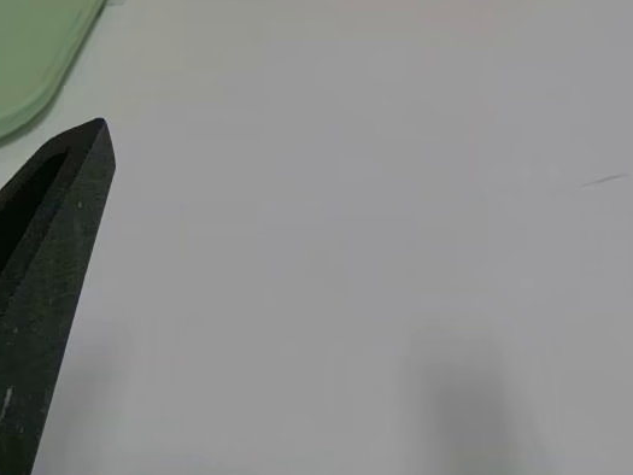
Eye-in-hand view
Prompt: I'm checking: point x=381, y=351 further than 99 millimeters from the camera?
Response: yes

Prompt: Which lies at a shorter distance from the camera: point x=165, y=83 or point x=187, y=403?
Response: Pretty sure it's point x=187, y=403.

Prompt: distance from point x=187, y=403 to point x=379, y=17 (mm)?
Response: I get 196 millimeters.

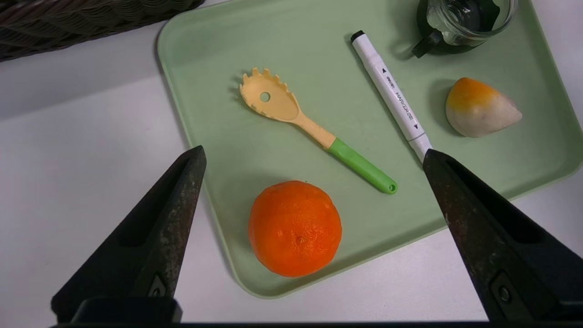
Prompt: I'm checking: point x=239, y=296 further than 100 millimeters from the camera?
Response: yes

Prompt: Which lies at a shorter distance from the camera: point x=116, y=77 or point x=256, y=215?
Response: Pretty sure it's point x=256, y=215.

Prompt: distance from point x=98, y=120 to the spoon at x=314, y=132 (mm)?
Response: I get 195 millimeters.

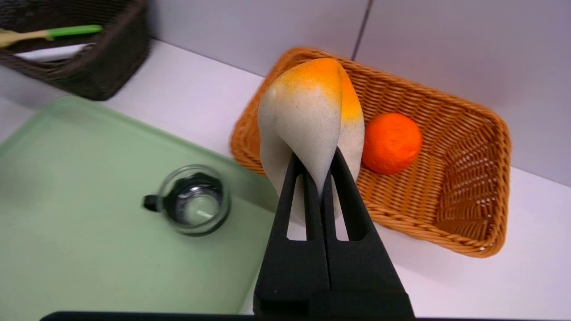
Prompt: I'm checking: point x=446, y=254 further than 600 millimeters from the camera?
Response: no

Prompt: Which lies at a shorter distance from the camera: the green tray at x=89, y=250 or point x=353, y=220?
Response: Pretty sure it's point x=353, y=220.

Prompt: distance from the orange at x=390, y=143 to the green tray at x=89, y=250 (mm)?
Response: I get 368 millimeters.

